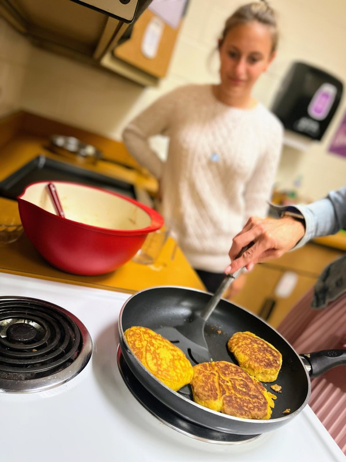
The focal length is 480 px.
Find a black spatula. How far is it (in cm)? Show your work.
Location: (196, 326)
Endpoints: (183, 350), (251, 242)
Apparent size = sqrt((251 - 183)^2 + (350 - 242)^2) = 128 px
True size: about 20.2 cm
Depth = focal length * true size / apparent size = 480 * 20.2 / 128 = 75.8 cm
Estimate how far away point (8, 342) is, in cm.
61.9
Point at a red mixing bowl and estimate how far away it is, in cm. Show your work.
Location: (85, 227)
Endpoints: (21, 216), (160, 227)
Apparent size = sqrt((160 - 21)^2 + (227 - 216)^2) = 139 px
True size: about 23.0 cm
Depth = focal length * true size / apparent size = 480 * 23.0 / 139 = 79.4 cm
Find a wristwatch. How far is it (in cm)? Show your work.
Location: (288, 212)
Endpoints: (269, 204), (304, 219)
Apparent size = sqrt((304 - 269)^2 + (219 - 204)^2) = 38 px
True size: about 7.0 cm
Depth = focal length * true size / apparent size = 480 * 7.0 / 38 = 88.4 cm
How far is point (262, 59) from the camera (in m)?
1.242
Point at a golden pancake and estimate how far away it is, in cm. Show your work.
Location: (230, 391)
Endpoints: (193, 374), (271, 409)
Apparent size = sqrt((271 - 193)^2 + (409 - 374)^2) = 85 px
True size: about 11.6 cm
Depth = focal length * true size / apparent size = 480 * 11.6 / 85 = 65.5 cm
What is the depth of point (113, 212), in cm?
91.9
